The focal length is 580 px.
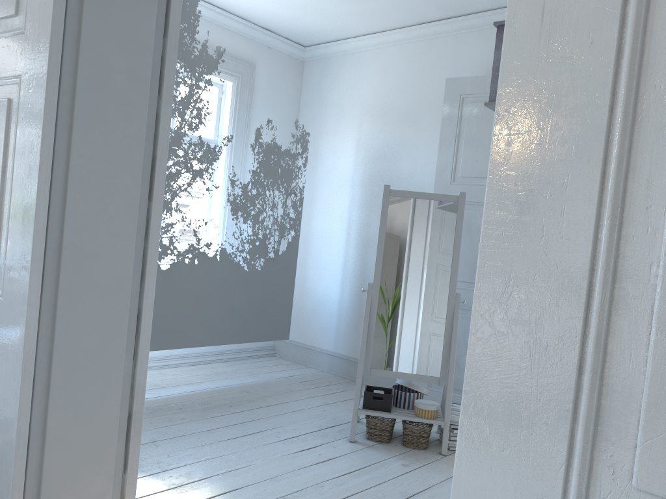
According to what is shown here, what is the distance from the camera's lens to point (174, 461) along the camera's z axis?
275cm

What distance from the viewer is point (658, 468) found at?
0.52 metres

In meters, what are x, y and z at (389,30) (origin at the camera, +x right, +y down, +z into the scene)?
(0.45, -1.81, 4.53)

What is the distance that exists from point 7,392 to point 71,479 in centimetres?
32

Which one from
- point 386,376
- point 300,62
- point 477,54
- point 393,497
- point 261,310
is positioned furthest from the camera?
point 300,62

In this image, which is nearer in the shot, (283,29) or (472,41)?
(472,41)

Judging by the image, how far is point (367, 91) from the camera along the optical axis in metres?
4.78

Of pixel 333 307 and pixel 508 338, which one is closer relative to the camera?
pixel 508 338

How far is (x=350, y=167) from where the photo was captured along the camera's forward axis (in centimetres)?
487

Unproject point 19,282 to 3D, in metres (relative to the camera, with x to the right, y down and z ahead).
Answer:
(-0.83, 0.06, 1.53)

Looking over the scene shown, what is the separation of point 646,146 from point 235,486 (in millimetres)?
2404

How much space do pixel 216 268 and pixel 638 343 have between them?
378 centimetres

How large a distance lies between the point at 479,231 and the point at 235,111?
7.35 ft

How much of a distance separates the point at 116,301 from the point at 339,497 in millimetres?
1438

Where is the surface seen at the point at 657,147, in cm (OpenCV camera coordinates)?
(30, -11, 54)

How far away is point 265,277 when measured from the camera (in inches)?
178

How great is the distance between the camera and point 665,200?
532 mm

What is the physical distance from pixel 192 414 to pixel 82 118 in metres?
2.32

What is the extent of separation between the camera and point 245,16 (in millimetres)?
4561

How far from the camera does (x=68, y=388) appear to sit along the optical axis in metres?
1.61

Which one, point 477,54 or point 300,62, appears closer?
point 477,54

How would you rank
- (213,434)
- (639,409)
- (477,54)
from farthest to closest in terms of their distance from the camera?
(477,54) > (213,434) > (639,409)

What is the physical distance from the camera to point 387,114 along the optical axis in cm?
464
